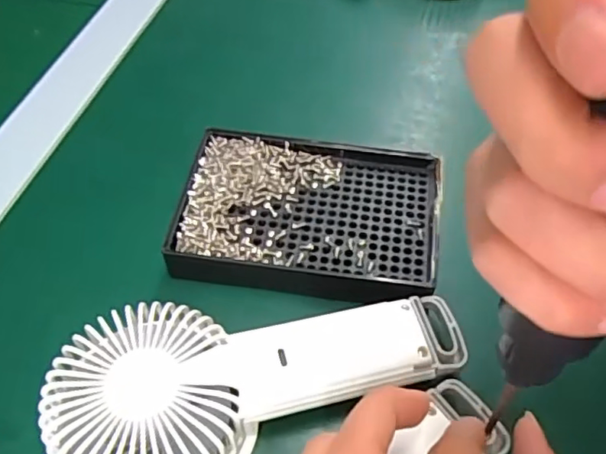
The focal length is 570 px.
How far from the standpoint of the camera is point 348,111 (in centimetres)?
37.5

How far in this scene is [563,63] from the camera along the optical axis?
10.3cm

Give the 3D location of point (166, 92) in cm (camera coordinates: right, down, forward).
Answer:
(-8.9, -8.8, 38.3)

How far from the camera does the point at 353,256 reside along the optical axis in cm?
29.6

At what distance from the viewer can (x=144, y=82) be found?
0.39 meters

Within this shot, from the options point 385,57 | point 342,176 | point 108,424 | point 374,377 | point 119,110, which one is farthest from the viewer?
point 385,57

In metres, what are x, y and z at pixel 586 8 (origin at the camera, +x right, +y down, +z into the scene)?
(0.049, -0.038, 0.098)

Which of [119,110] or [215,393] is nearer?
[215,393]

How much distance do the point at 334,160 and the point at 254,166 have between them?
0.152ft

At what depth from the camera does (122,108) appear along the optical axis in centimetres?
37.2

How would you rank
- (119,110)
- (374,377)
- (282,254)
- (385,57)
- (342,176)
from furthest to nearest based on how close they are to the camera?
(385,57) → (119,110) → (342,176) → (282,254) → (374,377)

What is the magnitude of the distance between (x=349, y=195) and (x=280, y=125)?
8.1 centimetres

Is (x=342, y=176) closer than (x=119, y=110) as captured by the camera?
Yes

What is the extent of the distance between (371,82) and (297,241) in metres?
0.15

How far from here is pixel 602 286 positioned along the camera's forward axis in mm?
124

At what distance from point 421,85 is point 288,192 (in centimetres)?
14.0

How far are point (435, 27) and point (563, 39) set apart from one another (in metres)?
0.35

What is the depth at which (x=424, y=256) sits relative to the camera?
0.29 metres

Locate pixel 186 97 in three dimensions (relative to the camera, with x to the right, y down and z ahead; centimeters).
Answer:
(-7.6, -8.4, 37.9)

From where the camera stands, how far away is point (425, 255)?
29.6cm

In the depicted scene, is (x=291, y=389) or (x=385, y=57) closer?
(x=291, y=389)

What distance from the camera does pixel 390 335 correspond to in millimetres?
256

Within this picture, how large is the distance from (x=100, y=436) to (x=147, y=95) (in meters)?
0.23
